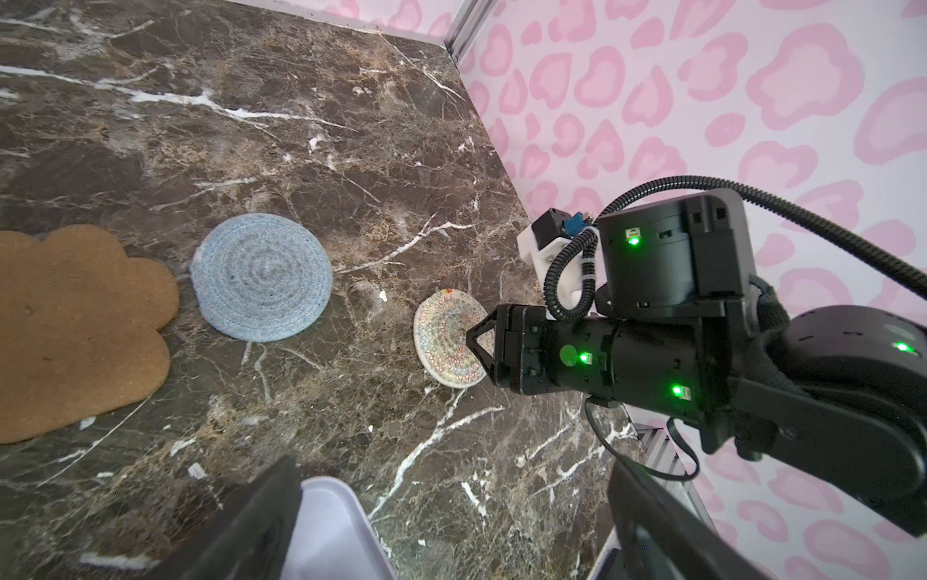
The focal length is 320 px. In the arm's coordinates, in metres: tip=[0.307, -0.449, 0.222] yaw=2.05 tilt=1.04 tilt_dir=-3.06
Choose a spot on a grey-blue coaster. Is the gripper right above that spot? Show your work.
Grey-blue coaster: pixel (261, 284)
Spot straight below the gripper: (298, 467)
Gap right in the picture ≈ -0.055 m
Gap up in the picture ≈ 0.128 m
Picture right, in the arm's axes = (cos(yaw), sin(yaw)) = (cos(2.05), sin(2.05)) = (-0.461, 0.887)
Picture up, in the arm's axes = (-sin(yaw), cos(yaw)) = (-0.887, -0.461)
Move = gap right × picture right + gap up × picture up = -0.055 × (-0.461, 0.887) + 0.128 × (-0.887, -0.461) = (-0.088, -0.108) m
Goal = tip + move = (0.307, -0.449) + (-0.088, -0.108) = (0.219, -0.557) m
Length of the move = √((-0.088)² + (-0.108)²) = 0.139 m
Lined up (within 0.02 m)? 0.139 ≥ 0.02, so no
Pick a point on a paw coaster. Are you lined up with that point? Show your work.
Paw coaster: pixel (75, 331)
Spot straight below the gripper: (298, 467)
Gap right in the picture ≈ -0.148 m
Gap up in the picture ≈ 0.073 m
Picture right, in the arm's axes = (cos(yaw), sin(yaw)) = (cos(2.05), sin(2.05)) = (-0.461, 0.887)
Picture up, in the arm's axes = (-sin(yaw), cos(yaw)) = (-0.887, -0.461)
Move = gap right × picture right + gap up × picture up = -0.148 × (-0.461, 0.887) + 0.073 × (-0.887, -0.461) = (0.003, -0.165) m
Goal = tip + move = (0.307, -0.449) + (0.003, -0.165) = (0.310, -0.614) m
Length of the move = √(0.003² + (-0.165)²) = 0.165 m
Lined up (within 0.02 m)? 0.165 ≥ 0.02, so no
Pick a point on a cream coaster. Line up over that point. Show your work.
Cream coaster: pixel (449, 346)
Spot straight below the gripper: (298, 467)
Gap right in the picture ≈ 0.130 m
Gap up in the picture ≈ 0.107 m
Picture right, in the arm's axes = (cos(yaw), sin(yaw)) = (cos(2.05), sin(2.05)) = (-0.461, 0.887)
Picture up, in the arm's axes = (-sin(yaw), cos(yaw)) = (-0.887, -0.461)
Move = gap right × picture right + gap up × picture up = 0.130 × (-0.461, 0.887) + 0.107 × (-0.887, -0.461) = (-0.155, 0.066) m
Goal = tip + move = (0.307, -0.449) + (-0.155, 0.066) = (0.152, -0.383) m
Length of the move = √((-0.155)² + 0.066²) = 0.168 m
Already lined up (within 0.02 m)? 0.168 ≥ 0.02, so no
